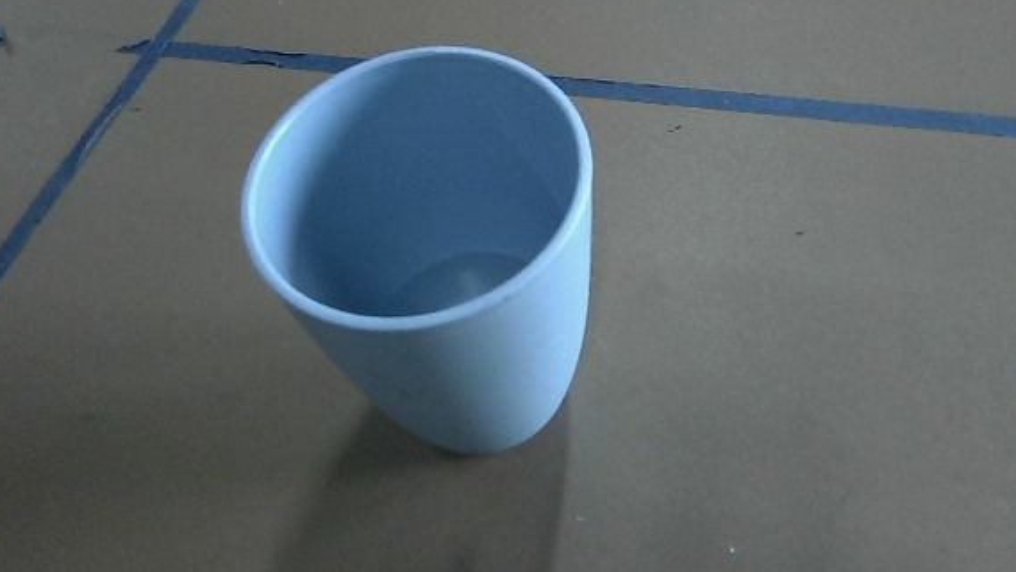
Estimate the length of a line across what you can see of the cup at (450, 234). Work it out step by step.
Actual span: about 7.7 cm
Edges: (327, 352), (578, 112)
Apparent span = sqrt((578 - 327)^2 + (352 - 112)^2) = 347 px
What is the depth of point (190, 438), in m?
0.26
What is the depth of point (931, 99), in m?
0.32
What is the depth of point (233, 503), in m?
0.25
